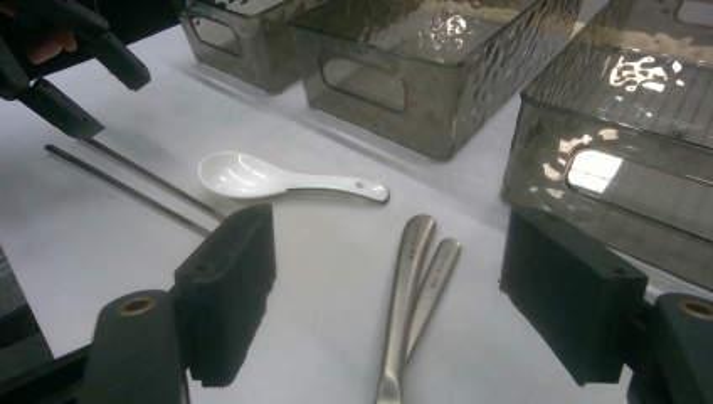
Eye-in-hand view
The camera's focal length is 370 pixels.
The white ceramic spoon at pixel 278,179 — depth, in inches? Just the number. 10.5
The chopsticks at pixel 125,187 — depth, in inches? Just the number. 11.2
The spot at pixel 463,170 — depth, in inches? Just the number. 10.4
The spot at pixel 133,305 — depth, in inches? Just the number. 2.5
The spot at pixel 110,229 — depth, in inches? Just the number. 10.1
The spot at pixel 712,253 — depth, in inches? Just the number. 6.7
